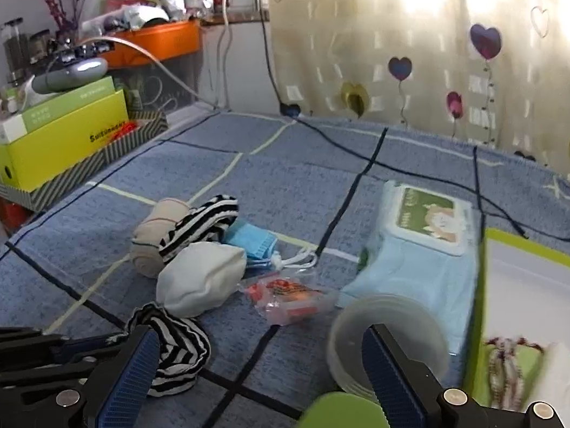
Q: left or right: which way must the box seen at (x=26, y=162) shift to be centred horizontally in the frame?
[A] right
[B] left
A: A
Q: The box seen at (x=26, y=162) doesn't move. Which way, right or left, does the white cloth seen at (x=204, y=275) need to travel in the image to reach it?
[A] right
[B] left
A: B
Q: To end up at the box seen at (x=26, y=162), does the white cloth seen at (x=204, y=275) have to move farther from the camera or closer to it?
[A] closer
[B] farther
A: B
